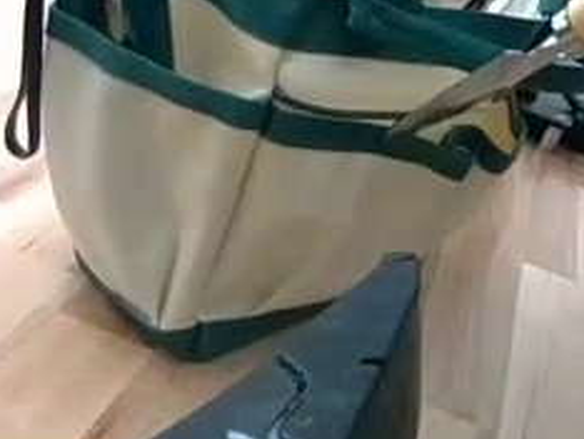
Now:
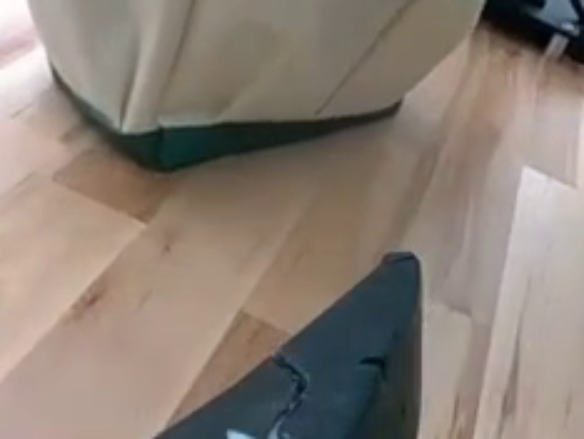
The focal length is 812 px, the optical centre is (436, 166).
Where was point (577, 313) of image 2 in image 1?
[582, 412]
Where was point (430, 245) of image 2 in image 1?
[432, 352]
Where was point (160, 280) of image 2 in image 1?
[166, 408]
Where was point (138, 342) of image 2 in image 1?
out of view
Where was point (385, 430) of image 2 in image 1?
on the gripper
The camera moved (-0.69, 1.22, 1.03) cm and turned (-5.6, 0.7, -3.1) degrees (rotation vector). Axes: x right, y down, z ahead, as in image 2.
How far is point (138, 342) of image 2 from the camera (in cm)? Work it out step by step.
Same point in image 1: out of view, so can't triangulate
Depth by eye ≈ 24.2 cm
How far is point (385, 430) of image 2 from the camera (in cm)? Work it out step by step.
Same point in image 1: it moves with the camera, so can't triangulate
Depth by eye ≈ 7.7 cm
